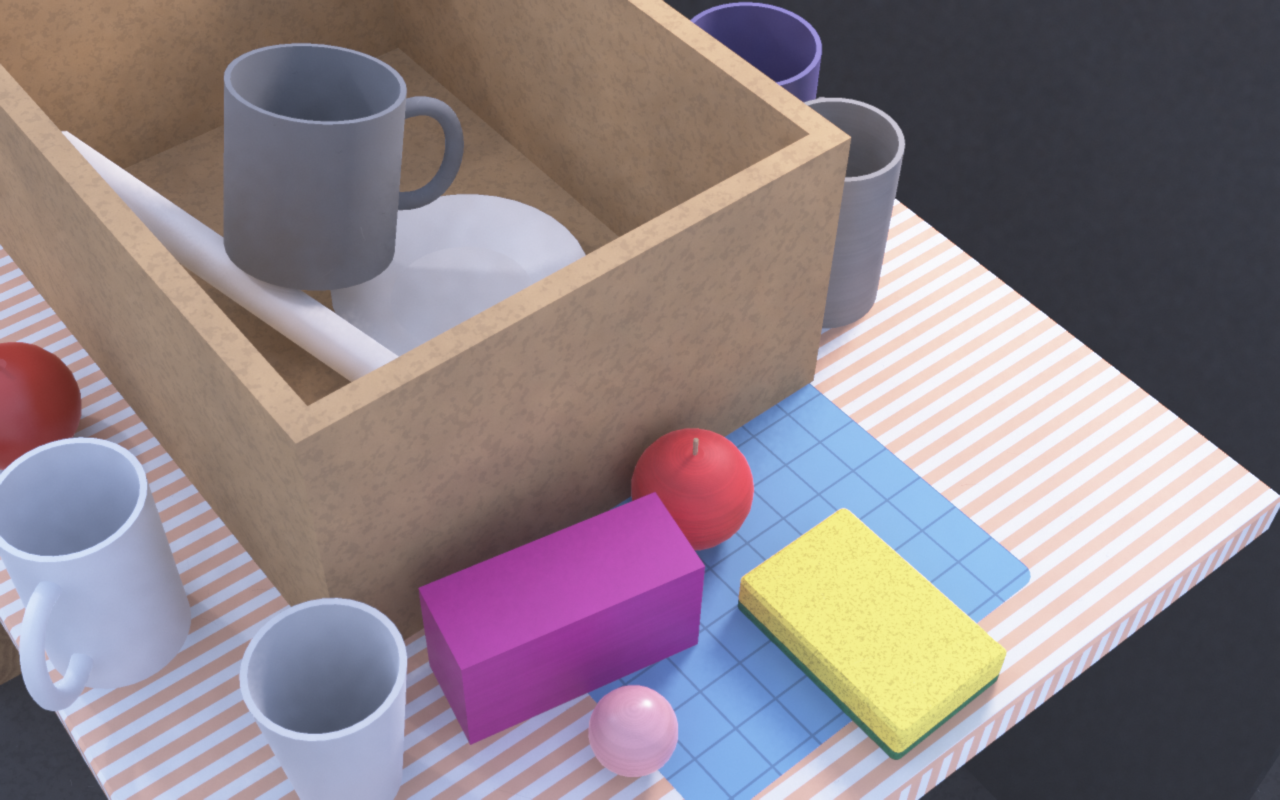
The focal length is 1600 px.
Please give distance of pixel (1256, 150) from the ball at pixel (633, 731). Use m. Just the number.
0.629
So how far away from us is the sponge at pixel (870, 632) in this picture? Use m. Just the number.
0.738
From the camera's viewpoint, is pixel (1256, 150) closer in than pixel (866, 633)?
No
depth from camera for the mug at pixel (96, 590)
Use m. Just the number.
0.683
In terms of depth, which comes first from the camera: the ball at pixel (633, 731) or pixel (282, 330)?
ball at pixel (633, 731)
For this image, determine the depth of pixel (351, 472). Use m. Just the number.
0.651
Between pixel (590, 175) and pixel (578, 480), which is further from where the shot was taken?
pixel (590, 175)
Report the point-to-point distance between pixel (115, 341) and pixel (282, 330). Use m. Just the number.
0.083
